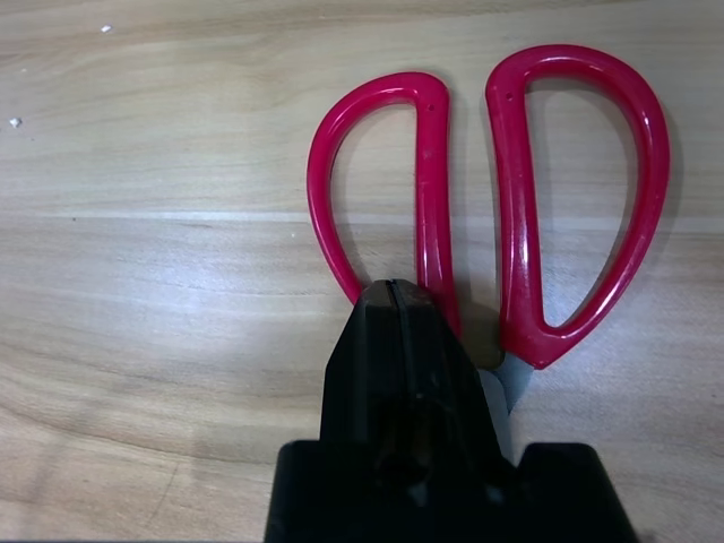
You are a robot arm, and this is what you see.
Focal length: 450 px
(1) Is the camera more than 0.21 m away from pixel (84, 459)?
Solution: no
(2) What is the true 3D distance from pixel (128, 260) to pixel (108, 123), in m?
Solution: 0.048
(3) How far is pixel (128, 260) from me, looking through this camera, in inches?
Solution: 5.6
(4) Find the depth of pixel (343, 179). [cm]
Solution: 12.4
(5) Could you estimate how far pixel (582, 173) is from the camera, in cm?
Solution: 11.1
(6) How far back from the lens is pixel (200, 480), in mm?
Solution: 124
